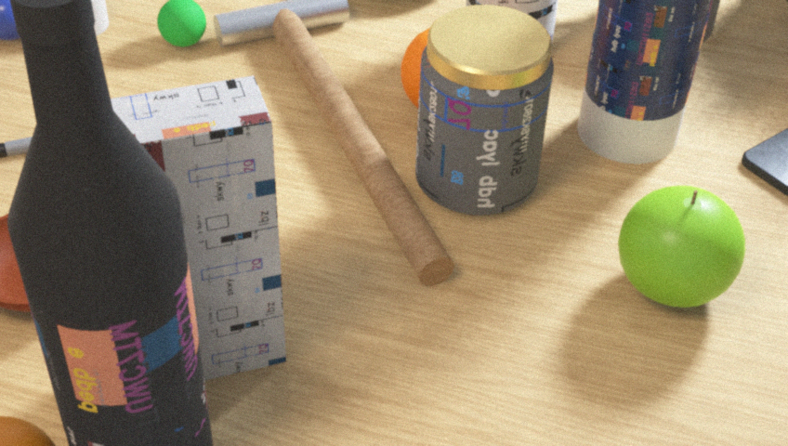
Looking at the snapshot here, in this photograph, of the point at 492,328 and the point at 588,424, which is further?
the point at 492,328

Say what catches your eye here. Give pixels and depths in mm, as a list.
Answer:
- ball (181, 22): 905 mm
- hammer (342, 120): 828 mm

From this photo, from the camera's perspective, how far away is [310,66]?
87.6cm

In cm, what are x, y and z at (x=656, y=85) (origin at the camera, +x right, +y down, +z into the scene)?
(18.3, -9.6, 78.9)

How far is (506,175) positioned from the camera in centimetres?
76.2

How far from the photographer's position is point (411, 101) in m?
0.886

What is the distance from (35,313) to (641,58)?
44.8 cm

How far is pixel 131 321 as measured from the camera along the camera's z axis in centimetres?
51.1

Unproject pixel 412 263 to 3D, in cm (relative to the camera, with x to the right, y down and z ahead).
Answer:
(1.2, 2.6, 73.4)

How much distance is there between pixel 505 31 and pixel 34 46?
0.376 meters

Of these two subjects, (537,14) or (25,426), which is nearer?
(25,426)

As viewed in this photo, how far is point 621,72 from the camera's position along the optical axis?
78.9 centimetres

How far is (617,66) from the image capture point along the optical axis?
78.9cm

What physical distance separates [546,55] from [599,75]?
0.316ft

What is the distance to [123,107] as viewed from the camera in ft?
1.865

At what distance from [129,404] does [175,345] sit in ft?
0.123

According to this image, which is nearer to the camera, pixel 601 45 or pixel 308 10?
pixel 601 45

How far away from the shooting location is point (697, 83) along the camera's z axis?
915 mm
